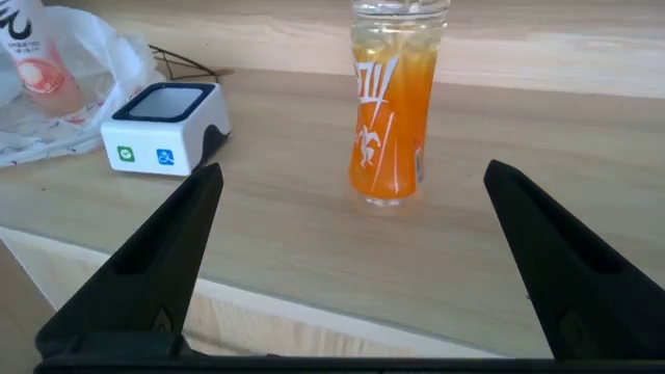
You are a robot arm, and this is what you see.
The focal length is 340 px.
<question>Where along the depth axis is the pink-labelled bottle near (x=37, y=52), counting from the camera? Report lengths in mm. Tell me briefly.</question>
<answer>In camera coordinates, the pink-labelled bottle near (x=37, y=52) has a depth of 477 mm.</answer>
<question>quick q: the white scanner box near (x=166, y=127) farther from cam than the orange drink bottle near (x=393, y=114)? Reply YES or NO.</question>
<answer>YES.</answer>
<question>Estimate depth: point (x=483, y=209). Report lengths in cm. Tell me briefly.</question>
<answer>From the lens, point (x=483, y=209) is about 31.3 cm away.</answer>
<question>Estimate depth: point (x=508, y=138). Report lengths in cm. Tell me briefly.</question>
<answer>Measured from the camera, point (x=508, y=138) is 41.8 cm away.</answer>
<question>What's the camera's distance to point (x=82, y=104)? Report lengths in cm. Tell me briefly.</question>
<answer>In camera coordinates, point (x=82, y=104) has a depth of 54.4 cm.</answer>
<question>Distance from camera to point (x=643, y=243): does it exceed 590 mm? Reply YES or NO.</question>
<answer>NO.</answer>
